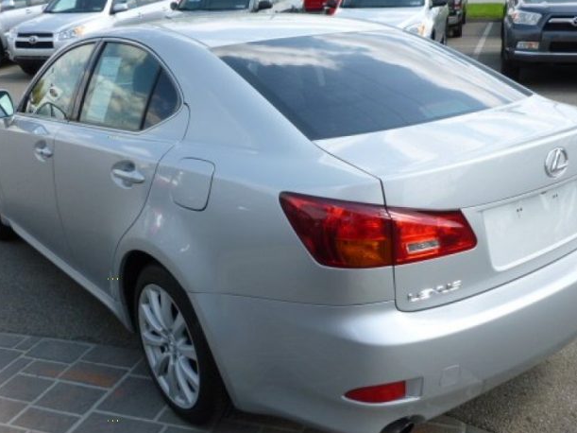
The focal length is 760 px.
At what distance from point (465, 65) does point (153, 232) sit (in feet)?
5.73

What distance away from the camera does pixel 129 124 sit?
3.49 m

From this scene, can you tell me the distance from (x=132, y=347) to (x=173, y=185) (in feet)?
4.40

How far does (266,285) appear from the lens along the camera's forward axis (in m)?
2.58

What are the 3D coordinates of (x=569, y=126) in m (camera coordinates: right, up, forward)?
(1.10, 0.35, 2.98)

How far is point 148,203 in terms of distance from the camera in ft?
10.2

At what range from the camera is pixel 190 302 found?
2924mm

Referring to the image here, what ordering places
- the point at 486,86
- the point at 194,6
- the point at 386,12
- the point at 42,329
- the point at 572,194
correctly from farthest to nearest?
the point at 194,6 → the point at 386,12 → the point at 42,329 → the point at 486,86 → the point at 572,194

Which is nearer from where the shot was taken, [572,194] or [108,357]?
[572,194]

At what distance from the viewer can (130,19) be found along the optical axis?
15.7m

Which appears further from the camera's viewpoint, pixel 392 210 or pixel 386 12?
pixel 386 12

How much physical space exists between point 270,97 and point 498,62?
12441 millimetres

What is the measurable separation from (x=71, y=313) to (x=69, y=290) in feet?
1.15

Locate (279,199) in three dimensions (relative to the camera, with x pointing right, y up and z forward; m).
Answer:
(-0.03, 0.05, 2.54)

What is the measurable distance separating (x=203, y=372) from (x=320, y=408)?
609 millimetres

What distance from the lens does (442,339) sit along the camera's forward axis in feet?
8.07

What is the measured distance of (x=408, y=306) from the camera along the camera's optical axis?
2.47 meters

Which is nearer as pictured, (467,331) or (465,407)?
(467,331)

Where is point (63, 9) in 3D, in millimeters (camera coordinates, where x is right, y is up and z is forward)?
(-4576, 4200, 15630)

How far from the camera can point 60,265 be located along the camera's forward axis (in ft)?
14.2

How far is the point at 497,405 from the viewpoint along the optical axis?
3.31 metres

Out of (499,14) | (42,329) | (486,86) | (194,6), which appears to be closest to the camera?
(486,86)

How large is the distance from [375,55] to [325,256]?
1.41 metres
